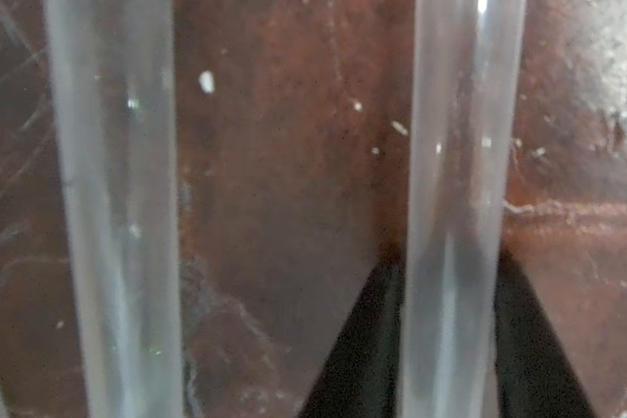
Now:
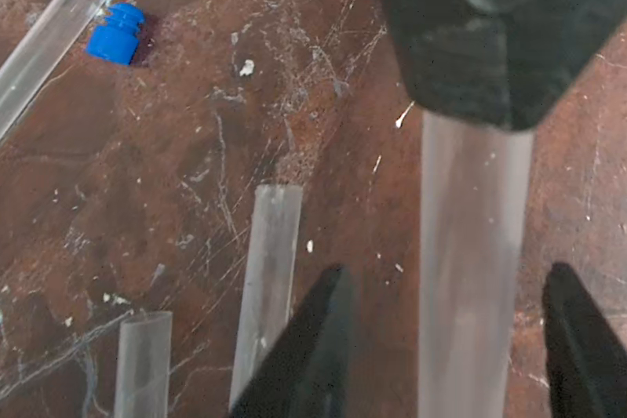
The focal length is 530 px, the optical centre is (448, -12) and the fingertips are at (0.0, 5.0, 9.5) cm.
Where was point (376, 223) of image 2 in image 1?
[351, 50]
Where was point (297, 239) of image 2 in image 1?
[177, 70]
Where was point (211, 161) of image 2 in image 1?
out of view
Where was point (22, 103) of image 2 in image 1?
out of view
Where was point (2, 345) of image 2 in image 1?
out of view
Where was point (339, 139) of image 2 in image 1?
out of view
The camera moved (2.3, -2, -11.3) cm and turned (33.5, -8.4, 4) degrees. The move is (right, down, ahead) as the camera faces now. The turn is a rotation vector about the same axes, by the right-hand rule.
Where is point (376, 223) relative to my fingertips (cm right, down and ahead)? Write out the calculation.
Same point in image 1: (351, 50)
Lens distortion: small
Corrected for the turn = (351, 50) rotated by (-33.5, 8.4, -4) degrees = (434, 437)
Shift in y = 437 − 223 = 214 px
Pixels from centre = 437 − (-12) = 449 px
Depth = (focal length × move down − pixels from centre × move ahead) / shift = (530 × (-2) − 449 × (-11.3)) / 214 = (-1060 − (-5073.7)) / 214 = 4013.7 / 214 = 18.8 cm
Right of the camera ≈ -2.6 cm
Down from the camera ≈ 7.8 cm
From the fingertips = (right, down, depth) − fingertips = (-2.6, 7.8, 18.8) − (0.0, 5.0, 9.5) = (-2.6, 2.8, 9.3) cm
Between the fingers? no
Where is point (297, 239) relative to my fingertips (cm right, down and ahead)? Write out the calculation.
Same point in image 1: (177, 70)
Lens distortion: small
Corrected for the turn = (177, 70) rotated by (-33.5, 8.4, -4) degrees = (220, 471)
Shift in y = 471 − 239 = 232 px
Pixels from centre = 471 − (-12) = 483 px
Depth = (focal length × move down − pixels from centre × move ahead) / shift = (530 × (-2) − 483 × (-11.3)) / 232 = (-1060 − (-5457.9)) / 232 = 4397.9 / 232 = 19.0 cm
Right of the camera ≈ -5.4 cm
Down from the camera ≈ 8.4 cm
From the fingertips = (right, down, depth) − fingertips = (-5.4, 8.4, 19.0) − (0.0, 5.0, 9.5) = (-5.4, 3.4, 9.5) cm
Between the fingers? no
